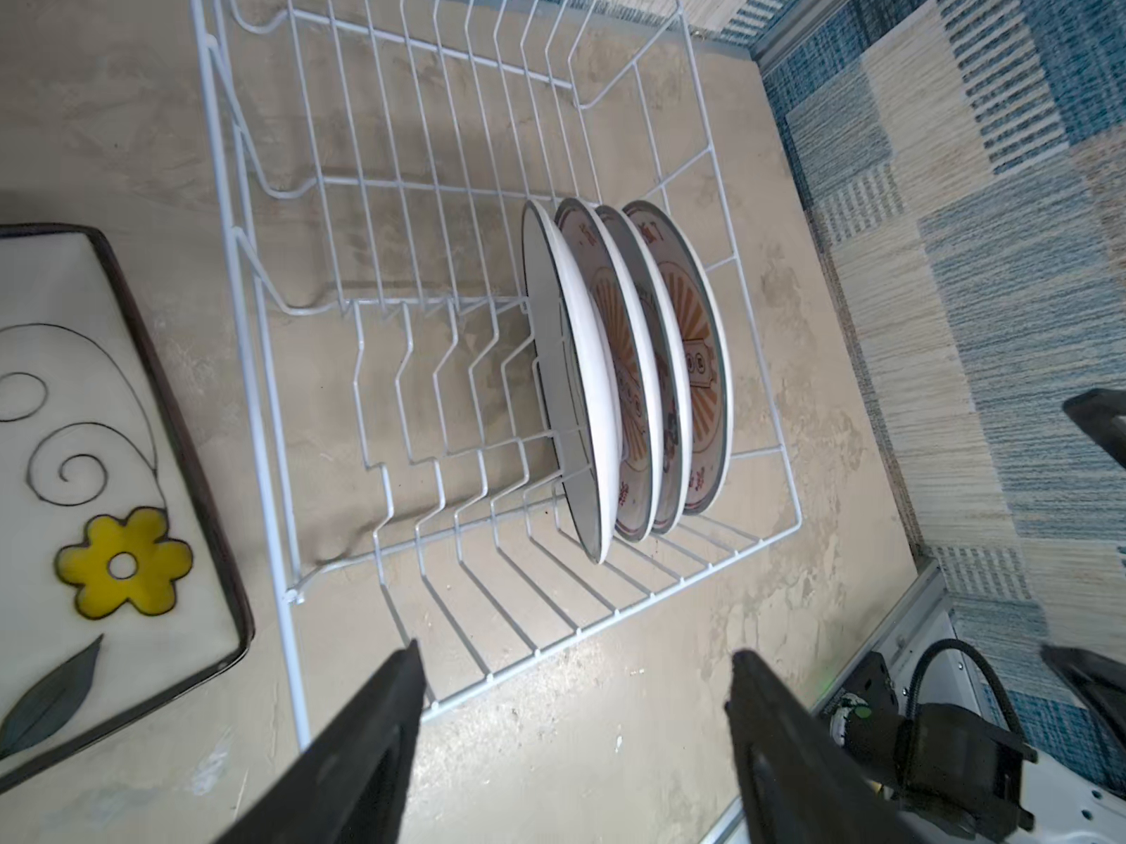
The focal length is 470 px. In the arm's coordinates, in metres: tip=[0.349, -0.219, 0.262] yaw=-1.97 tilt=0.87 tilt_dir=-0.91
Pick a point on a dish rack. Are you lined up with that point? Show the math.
Dish rack: at (469, 549)
Where the gripper would land if lowered vertically: (371, 590)
Error right in the picture ≈ 0.062 m
Error up in the picture ≈ 0.024 m
Picture right, in the arm's axes = (cos(yaw), sin(yaw)) = (cos(-1.97), sin(-1.97)) = (-0.389, -0.921)
Picture up, in the arm's axes = (-sin(yaw), cos(yaw)) = (0.921, -0.389)
Move = error right × picture right + error up × picture up = 0.062 × (-0.389, -0.921) + 0.024 × (0.921, -0.389) = (-0.002, -0.066) m
New position = tip + move = (0.349, -0.219) + (-0.002, -0.066) = (0.347, -0.285) m
Distance to move = √((-0.002)² + (-0.066)²) = 0.066 m
Lined up (within 0.02 m)? 0.066 ≥ 0.02, so no
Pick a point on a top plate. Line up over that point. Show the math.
Top plate: at (599, 259)
Where the gripper would land if lowered vertically: (371, 590)
Error right in the picture ≈ 0.058 m
Error up in the picture ≈ 0.147 m
Picture right, in the arm's axes = (cos(yaw), sin(yaw)) = (cos(-1.97), sin(-1.97)) = (-0.389, -0.921)
Picture up, in the arm's axes = (-sin(yaw), cos(yaw)) = (0.921, -0.389)
Move = error right × picture right + error up × picture up = 0.058 × (-0.389, -0.921) + 0.147 × (0.921, -0.389) = (0.113, -0.111) m
New position = tip + move = (0.349, -0.219) + (0.113, -0.111) = (0.462, -0.330) m
Distance to move = √(0.113² + (-0.111)²) = 0.158 m
Already lined up (within 0.02 m)? 0.158 ≥ 0.02, so no
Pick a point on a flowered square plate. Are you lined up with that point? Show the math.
Flowered square plate: at (89, 610)
Where the gripper would land if lowered vertically: (371, 590)
Error right in the picture ≈ -0.123 m
Error up in the picture ≈ -0.001 m
Picture right, in the arm's axes = (cos(yaw), sin(yaw)) = (cos(-1.97), sin(-1.97)) = (-0.389, -0.921)
Picture up, in the arm's axes = (-sin(yaw), cos(yaw)) = (0.921, -0.389)
Move = error right × picture right + error up × picture up = -0.123 × (-0.389, -0.921) + (-0.001) × (0.921, -0.389) = (0.047, 0.114) m
New position = tip + move = (0.349, -0.219) + (0.047, 0.114) = (0.396, -0.105) m
Distance to move = √(0.047² + 0.114²) = 0.123 m
Lined up (within 0.02 m)? 0.123 ≥ 0.02, so no
